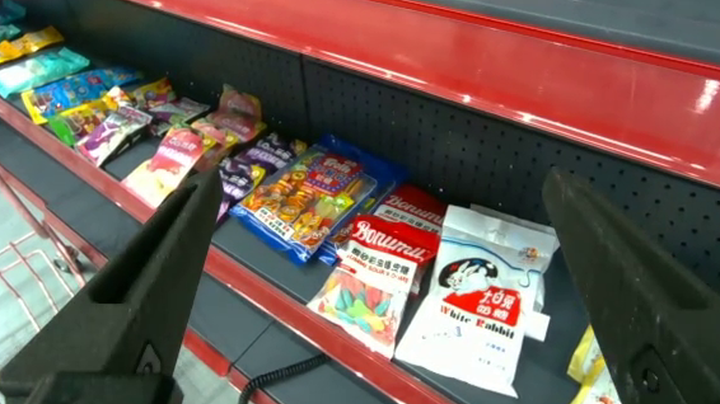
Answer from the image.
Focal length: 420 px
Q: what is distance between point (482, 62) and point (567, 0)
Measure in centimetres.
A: About 4.5 centimetres
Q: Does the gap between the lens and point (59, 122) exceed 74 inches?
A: No
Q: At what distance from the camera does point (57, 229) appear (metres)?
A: About 1.183 metres
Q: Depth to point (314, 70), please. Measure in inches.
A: About 27.5 inches
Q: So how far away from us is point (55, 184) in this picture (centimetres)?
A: About 126.1 centimetres
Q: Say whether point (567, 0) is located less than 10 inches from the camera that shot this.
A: Yes
